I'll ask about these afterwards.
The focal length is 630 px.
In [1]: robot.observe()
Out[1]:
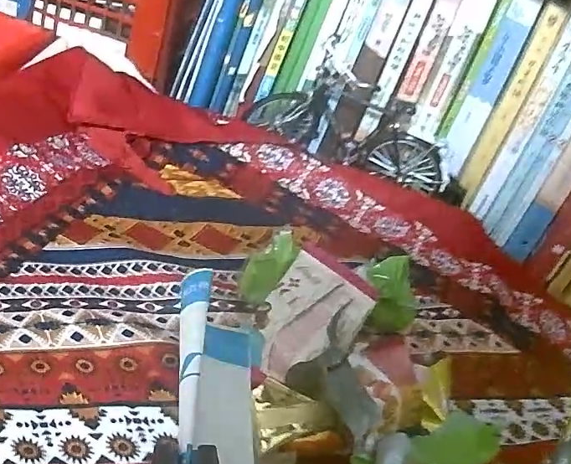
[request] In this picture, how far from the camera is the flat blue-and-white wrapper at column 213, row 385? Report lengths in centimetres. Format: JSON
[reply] {"estimate_cm": 16.0}
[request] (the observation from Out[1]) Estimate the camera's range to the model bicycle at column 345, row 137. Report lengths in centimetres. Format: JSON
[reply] {"estimate_cm": 50.7}
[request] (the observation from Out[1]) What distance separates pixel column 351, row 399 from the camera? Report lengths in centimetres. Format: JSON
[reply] {"estimate_cm": 30.4}
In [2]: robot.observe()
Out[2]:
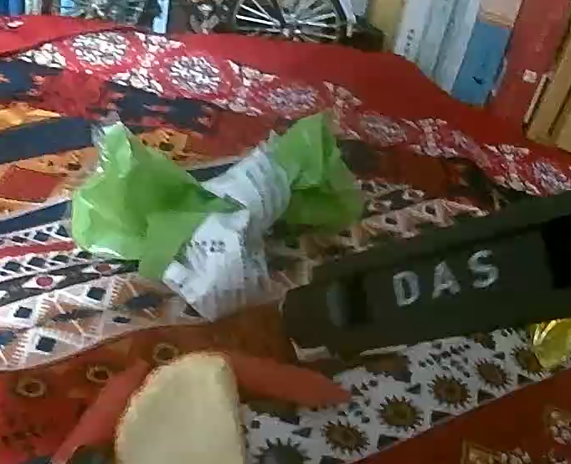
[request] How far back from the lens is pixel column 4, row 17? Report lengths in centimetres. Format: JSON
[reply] {"estimate_cm": 30.1}
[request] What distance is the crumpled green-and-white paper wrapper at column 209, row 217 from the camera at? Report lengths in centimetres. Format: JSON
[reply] {"estimate_cm": 20.7}
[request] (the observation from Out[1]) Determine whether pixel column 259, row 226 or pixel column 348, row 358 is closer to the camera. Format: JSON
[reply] {"estimate": "pixel column 348, row 358"}
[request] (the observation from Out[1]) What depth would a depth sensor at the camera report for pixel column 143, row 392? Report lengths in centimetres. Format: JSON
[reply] {"estimate_cm": 30.5}
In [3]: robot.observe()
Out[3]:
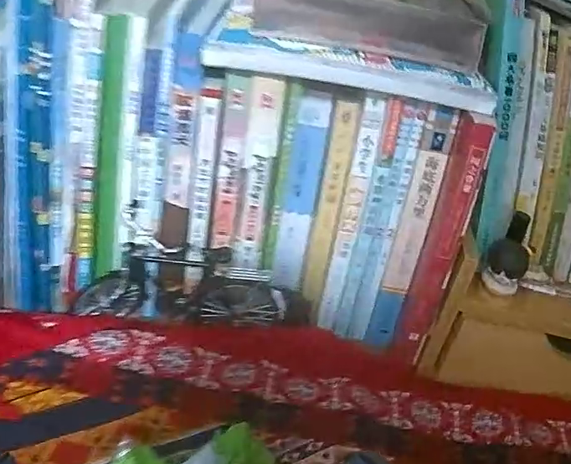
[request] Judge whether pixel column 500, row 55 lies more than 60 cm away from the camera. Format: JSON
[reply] {"estimate": false}
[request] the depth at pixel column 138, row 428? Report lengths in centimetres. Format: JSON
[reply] {"estimate_cm": 41.8}
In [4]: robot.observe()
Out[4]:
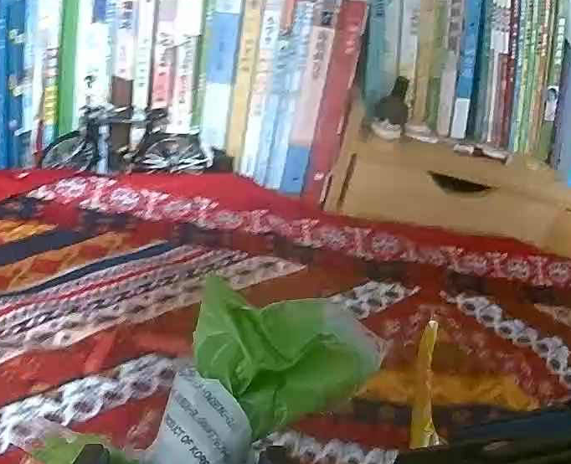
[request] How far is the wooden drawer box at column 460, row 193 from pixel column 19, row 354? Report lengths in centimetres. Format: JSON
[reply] {"estimate_cm": 45.0}
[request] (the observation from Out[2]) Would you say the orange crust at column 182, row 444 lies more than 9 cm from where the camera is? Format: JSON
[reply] {"estimate": true}
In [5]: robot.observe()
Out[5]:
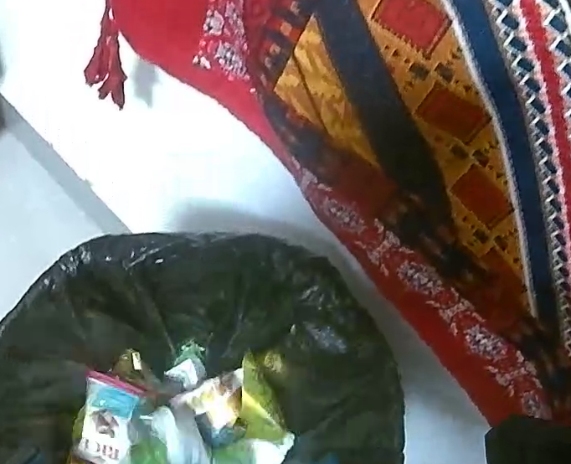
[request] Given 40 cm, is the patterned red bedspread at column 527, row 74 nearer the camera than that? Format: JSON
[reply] {"estimate": true}
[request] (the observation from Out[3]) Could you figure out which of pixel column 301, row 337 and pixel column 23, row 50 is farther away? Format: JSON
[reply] {"estimate": "pixel column 301, row 337"}
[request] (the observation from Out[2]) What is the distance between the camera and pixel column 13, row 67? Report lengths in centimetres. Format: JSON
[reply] {"estimate_cm": 29.7}
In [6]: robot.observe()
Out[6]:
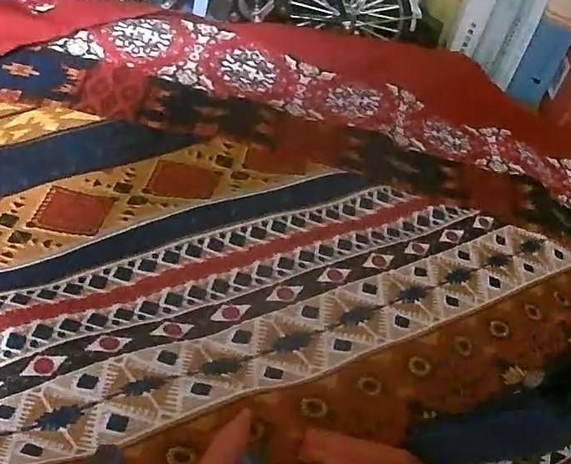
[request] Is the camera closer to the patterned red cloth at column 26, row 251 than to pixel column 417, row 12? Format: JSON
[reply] {"estimate": true}
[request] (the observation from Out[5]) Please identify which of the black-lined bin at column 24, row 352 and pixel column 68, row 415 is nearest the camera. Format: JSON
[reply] {"estimate": "black-lined bin at column 24, row 352"}
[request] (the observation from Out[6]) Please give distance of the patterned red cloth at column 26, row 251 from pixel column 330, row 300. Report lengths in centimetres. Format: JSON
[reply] {"estimate_cm": 10.9}
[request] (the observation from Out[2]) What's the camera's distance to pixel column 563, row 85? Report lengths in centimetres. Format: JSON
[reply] {"estimate_cm": 34.1}
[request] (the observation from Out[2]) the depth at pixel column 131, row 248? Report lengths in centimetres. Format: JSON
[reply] {"estimate_cm": 21.6}
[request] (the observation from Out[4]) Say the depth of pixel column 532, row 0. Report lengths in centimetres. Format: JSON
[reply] {"estimate_cm": 57.4}
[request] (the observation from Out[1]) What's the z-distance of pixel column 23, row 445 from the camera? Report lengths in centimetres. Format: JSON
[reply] {"estimate_cm": 26.0}
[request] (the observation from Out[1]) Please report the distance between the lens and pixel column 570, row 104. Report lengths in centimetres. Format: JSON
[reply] {"estimate_cm": 45.3}
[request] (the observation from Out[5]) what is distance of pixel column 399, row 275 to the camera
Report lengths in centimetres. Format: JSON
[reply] {"estimate_cm": 33.9}
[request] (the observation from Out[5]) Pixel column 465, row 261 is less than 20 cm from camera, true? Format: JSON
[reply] {"estimate": false}
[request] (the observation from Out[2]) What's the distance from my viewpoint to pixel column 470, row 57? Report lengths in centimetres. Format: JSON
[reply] {"estimate_cm": 37.7}
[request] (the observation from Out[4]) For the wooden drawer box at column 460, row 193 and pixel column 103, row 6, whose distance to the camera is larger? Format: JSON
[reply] {"estimate": "wooden drawer box at column 460, row 193"}
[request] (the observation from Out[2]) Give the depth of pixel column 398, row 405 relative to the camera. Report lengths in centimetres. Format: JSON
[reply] {"estimate_cm": 20.4}
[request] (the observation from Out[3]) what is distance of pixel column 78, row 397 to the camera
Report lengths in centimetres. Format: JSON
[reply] {"estimate_cm": 43.0}
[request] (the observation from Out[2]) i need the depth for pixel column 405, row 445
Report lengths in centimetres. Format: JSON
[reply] {"estimate_cm": 19.3}
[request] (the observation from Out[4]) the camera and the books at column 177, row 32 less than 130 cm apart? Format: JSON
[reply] {"estimate": true}
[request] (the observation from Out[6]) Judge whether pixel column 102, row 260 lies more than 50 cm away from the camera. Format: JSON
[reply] {"estimate": false}
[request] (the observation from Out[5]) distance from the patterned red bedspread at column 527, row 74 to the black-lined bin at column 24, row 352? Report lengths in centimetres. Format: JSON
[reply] {"estimate_cm": 33.4}
